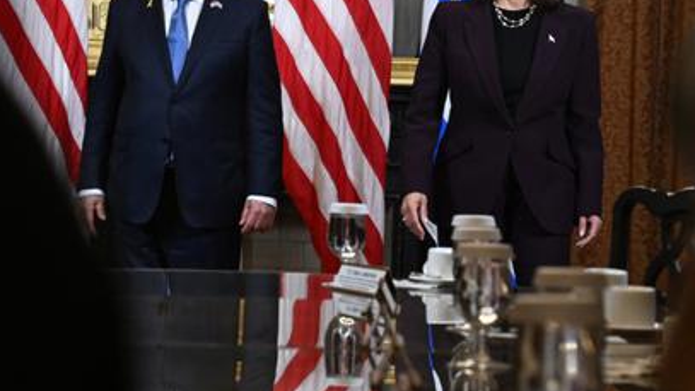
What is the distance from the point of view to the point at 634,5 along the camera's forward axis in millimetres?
8740

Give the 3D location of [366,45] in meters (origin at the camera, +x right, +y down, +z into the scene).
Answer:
(0.08, -0.66, 7.90)

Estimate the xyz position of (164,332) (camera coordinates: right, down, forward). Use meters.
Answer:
(-0.36, 0.27, 3.54)

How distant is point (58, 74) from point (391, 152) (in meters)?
1.69

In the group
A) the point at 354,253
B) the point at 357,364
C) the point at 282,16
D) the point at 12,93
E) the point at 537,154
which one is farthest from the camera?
the point at 282,16

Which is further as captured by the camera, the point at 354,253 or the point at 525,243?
the point at 525,243

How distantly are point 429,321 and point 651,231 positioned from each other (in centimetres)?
530

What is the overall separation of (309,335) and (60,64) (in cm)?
450

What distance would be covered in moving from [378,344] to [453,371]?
17.1 inches

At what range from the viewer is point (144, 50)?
21.5 ft

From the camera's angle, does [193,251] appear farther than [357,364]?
Yes

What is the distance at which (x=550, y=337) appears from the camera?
1542mm

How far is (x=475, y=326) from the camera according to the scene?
2866mm

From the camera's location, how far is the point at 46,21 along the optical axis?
7.91 metres

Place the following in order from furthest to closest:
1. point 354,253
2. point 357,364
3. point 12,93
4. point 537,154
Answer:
1. point 537,154
2. point 354,253
3. point 357,364
4. point 12,93

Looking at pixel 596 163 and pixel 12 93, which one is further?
pixel 596 163

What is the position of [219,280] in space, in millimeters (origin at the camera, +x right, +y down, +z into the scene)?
(-339, 226, 4767)

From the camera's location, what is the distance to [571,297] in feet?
5.28

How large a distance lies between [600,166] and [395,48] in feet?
9.55

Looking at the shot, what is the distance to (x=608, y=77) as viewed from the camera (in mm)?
8735

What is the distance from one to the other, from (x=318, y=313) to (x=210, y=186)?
2.44 m

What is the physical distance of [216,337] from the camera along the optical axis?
3.49 meters

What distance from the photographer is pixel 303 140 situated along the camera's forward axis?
305 inches
